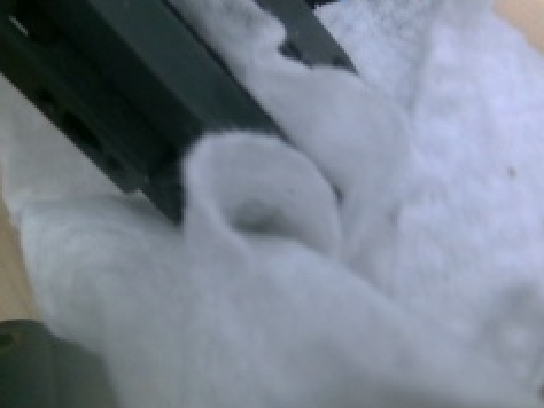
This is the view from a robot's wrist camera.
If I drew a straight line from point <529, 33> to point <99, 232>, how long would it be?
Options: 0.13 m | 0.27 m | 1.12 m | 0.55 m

0.13 m

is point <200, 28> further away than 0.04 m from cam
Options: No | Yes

Yes

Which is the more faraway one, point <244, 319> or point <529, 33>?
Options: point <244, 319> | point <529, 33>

point <529, 33>

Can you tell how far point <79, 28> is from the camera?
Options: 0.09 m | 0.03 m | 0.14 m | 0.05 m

0.05 m

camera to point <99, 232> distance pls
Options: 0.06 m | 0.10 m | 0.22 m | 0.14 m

0.06 m

